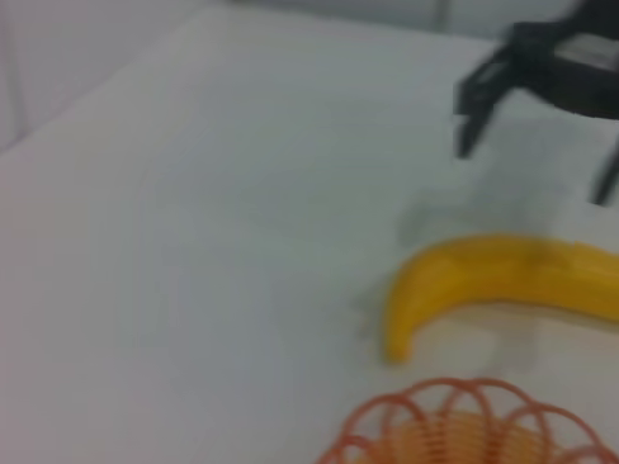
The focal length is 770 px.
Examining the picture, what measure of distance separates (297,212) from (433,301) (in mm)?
165

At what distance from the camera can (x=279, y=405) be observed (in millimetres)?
428

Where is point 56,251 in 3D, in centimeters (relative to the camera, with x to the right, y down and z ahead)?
(-18.0, 1.4, 55.6)

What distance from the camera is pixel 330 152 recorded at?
2.224 feet

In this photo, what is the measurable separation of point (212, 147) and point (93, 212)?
0.435 feet

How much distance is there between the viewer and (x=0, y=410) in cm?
43.0

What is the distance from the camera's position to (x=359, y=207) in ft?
1.969

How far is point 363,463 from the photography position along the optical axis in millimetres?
347

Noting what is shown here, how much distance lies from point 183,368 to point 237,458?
77 millimetres

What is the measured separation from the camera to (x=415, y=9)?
3.171ft

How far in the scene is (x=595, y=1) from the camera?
456 mm

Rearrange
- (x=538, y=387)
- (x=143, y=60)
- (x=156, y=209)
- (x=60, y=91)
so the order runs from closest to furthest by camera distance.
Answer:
(x=538, y=387)
(x=156, y=209)
(x=60, y=91)
(x=143, y=60)

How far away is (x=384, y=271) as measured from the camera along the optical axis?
53.0cm

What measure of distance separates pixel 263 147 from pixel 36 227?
0.205m

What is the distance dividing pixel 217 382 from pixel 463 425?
151 mm

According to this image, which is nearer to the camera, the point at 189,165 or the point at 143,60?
the point at 189,165

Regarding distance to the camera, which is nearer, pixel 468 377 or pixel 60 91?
pixel 468 377

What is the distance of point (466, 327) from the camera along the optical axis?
477mm

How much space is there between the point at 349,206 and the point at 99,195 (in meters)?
0.199

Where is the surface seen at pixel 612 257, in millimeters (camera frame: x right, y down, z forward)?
(187, 16, 477)

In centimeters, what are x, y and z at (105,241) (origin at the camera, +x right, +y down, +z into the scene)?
(-14.8, 0.7, 56.6)

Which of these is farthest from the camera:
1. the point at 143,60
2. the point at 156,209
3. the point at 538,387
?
the point at 143,60

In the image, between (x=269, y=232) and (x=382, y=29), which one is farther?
(x=382, y=29)
